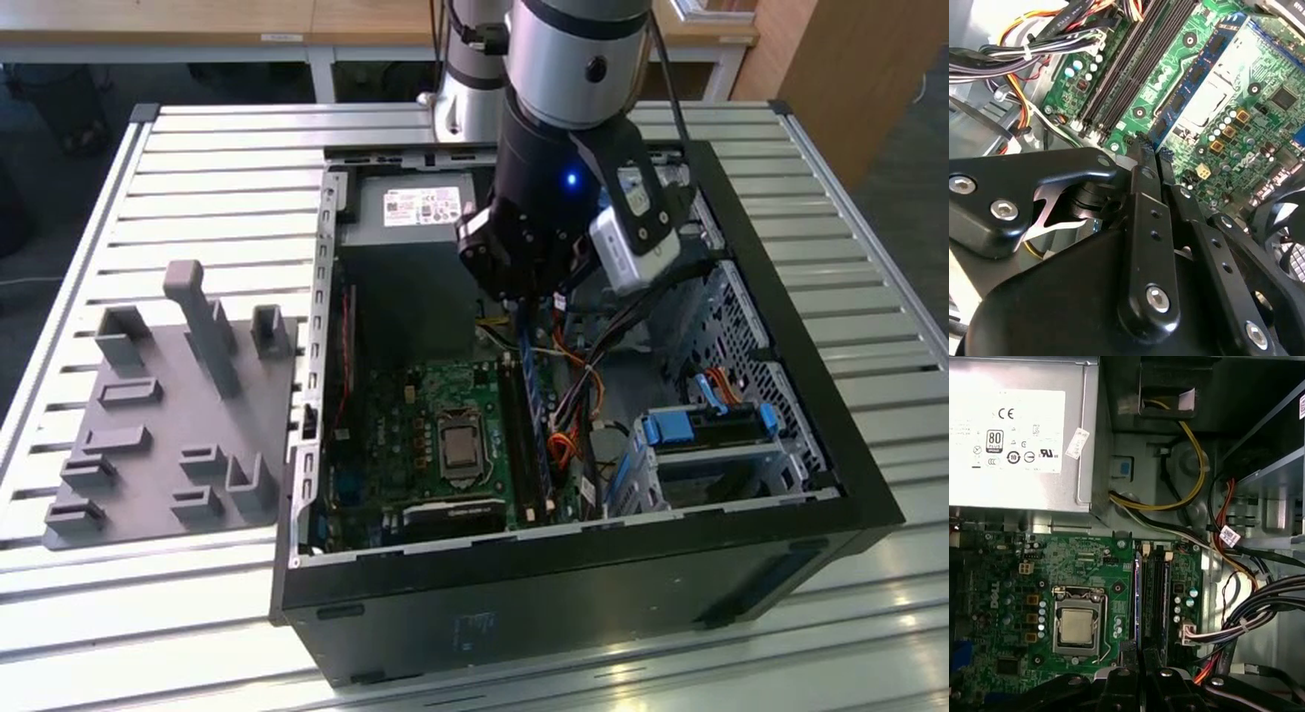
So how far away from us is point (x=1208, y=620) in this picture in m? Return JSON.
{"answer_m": 0.291}
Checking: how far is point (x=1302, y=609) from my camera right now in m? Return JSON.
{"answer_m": 0.201}
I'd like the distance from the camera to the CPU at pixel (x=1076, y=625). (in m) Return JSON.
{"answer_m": 0.279}
